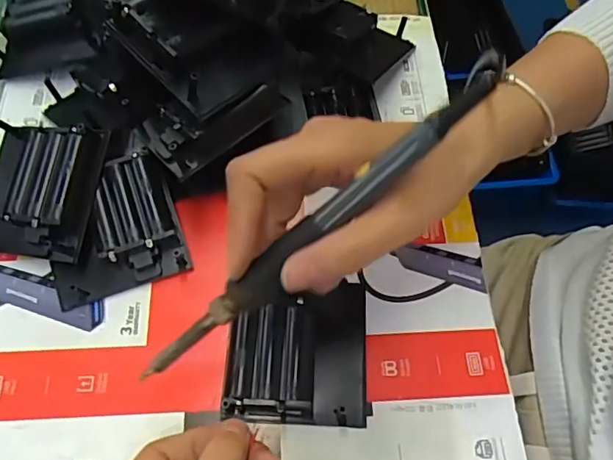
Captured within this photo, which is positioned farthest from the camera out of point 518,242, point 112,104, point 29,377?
point 518,242

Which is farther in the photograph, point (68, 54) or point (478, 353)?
point (68, 54)

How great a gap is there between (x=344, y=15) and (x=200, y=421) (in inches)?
10.89

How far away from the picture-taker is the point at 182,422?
282mm

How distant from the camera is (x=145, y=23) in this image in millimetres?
276

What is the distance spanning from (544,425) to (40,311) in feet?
1.041

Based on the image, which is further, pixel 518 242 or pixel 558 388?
pixel 518 242

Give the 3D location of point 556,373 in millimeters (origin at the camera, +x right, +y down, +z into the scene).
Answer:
(161, 92, 341)

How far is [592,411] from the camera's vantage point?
0.973 feet

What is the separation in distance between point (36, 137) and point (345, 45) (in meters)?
0.200

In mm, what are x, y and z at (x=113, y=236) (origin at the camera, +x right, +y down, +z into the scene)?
(-111, 4, 305)

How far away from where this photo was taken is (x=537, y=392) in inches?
13.60

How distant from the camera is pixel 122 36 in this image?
0.288 metres

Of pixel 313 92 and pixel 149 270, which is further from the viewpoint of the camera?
pixel 313 92

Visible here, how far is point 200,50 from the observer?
289 mm

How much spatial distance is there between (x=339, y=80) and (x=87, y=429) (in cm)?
26.3

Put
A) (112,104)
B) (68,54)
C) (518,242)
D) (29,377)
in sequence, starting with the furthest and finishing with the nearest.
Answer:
(518,242) → (68,54) → (112,104) → (29,377)

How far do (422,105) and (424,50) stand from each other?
0.053 meters

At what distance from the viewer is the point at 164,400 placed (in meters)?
0.287

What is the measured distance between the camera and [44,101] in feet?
1.218

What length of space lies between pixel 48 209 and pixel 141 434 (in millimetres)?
133

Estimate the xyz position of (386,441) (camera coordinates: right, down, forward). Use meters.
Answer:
(0.042, 0.112, 0.279)

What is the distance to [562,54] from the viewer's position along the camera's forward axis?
1.027ft
